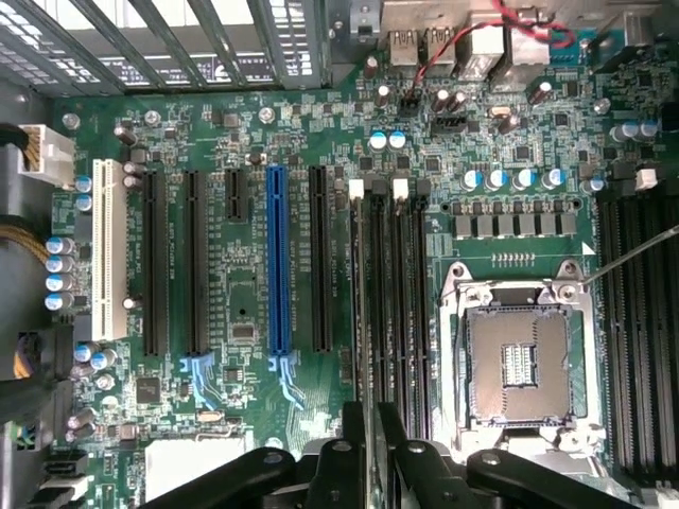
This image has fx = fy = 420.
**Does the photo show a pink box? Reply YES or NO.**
NO

**From the viewpoint of this shot, is the empty CPU socket under 0.41 metres away? Reply YES or NO.**
YES

**What depth would a depth sensor at the camera report for the spot at (96, 160)?**
0.196 metres

**how far is the spot at (306, 435) from the spot at (480, 417) in real life**
0.085 metres

